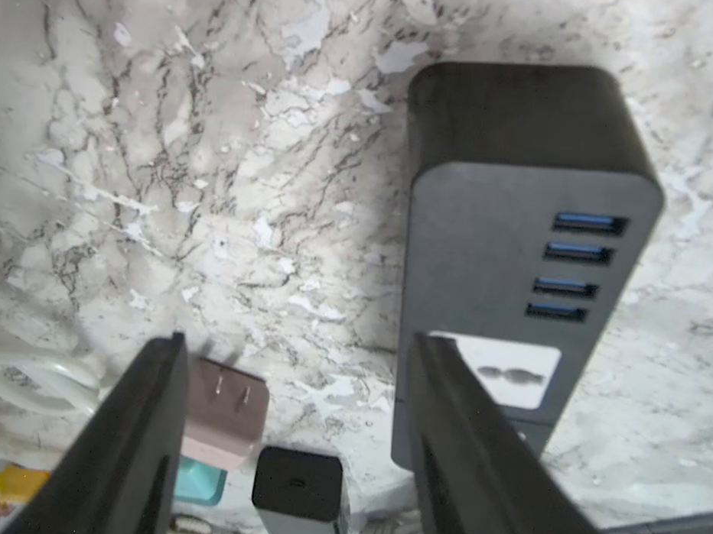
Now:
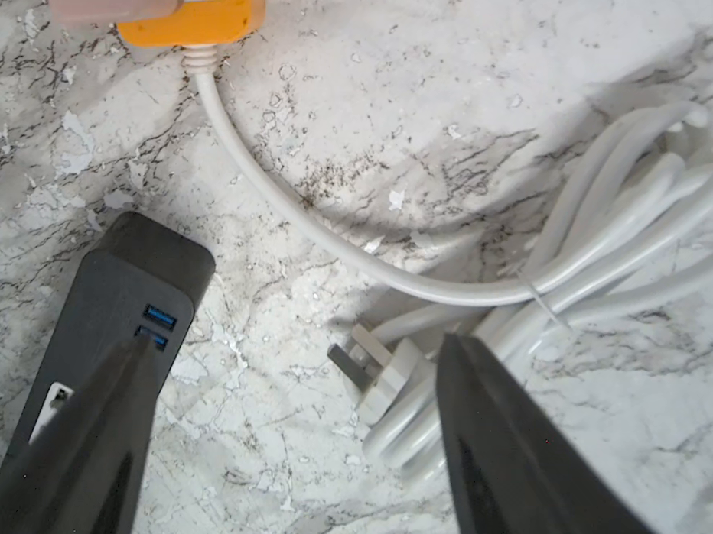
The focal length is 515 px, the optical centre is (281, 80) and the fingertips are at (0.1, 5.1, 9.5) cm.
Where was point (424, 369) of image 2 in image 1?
out of view
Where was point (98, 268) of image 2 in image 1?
[444, 197]
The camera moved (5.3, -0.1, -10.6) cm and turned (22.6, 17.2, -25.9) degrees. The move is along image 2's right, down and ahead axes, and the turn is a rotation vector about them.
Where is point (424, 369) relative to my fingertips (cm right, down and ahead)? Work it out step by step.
In image 1: out of view, so can't triangulate
Depth by eye: about 20.0 cm
Right of the camera: about 5.6 cm
Down from the camera: about 10.5 cm
Offset = (right, down, depth) - fingertips = (5.6, 10.5, 20.0) - (0.1, 5.1, 9.5) = (5.5, 5.4, 10.5) cm
If I closed now, would that point be between the fingertips? no
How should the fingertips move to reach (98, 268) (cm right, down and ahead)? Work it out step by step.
In image 1: (444, 197)
Lens distortion: small
Without the rotation = (444, 197) rotated by (-22.6, -17.2, 25.9) degrees = (175, 469)
Disparity in y = 469 - 268 = 201 px
Pixels from centre = 469 - 80 = 389 px
Depth = (focal length * move down - pixels from centre * move ahead) / disparity = (515 * (-0.1) - 389 * (-10.6)) / 201 = (-51.5 - (-4123.4)) / 201 = 4071.9 / 201 = 20.3 cm
Right of the camera: about -7.2 cm
Down from the camera: about 6.9 cm
Offset = (right, down, depth) - fingertips = (-7.2, 6.9, 20.3) - (0.1, 5.1, 9.5) = (-7.3, 1.8, 10.8) cm
If I closed now, would that point be between the fingertips? no
